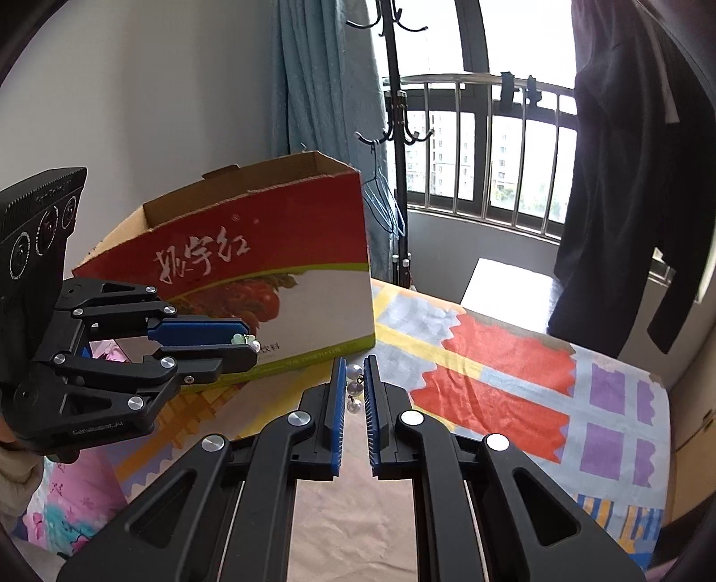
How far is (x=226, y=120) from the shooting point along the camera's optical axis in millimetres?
924

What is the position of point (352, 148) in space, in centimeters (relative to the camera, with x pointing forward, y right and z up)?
(91.2, 0.4, 56.1)

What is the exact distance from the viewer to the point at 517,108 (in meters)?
0.659

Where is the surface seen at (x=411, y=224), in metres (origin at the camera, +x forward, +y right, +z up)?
(1.146, 0.259, 0.332)

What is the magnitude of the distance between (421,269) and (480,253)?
1.003 ft

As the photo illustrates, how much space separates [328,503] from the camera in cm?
19.6

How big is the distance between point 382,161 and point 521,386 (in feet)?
3.051

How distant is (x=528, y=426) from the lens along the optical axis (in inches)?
8.68

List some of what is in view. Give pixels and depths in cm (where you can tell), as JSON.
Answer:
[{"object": "red cardboard box", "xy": [269, 264], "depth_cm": 23.8}, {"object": "blue curtain", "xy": [322, 90], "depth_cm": 82.3}, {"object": "earring", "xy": [247, 341]}, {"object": "colourful cloth", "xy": [515, 381], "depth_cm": 26.8}, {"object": "coat rack", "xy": [396, 134], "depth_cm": 65.5}]

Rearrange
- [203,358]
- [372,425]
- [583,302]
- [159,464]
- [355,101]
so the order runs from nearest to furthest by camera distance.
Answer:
[372,425] < [203,358] < [159,464] < [583,302] < [355,101]

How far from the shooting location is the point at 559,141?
633 mm

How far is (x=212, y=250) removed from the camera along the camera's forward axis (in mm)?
213

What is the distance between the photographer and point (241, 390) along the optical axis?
0.306 metres

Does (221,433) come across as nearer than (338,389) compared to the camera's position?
No

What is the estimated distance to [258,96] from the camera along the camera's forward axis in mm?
979

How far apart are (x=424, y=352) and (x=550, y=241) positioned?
848mm

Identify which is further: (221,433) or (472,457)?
(221,433)

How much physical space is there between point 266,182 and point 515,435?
1.556 ft
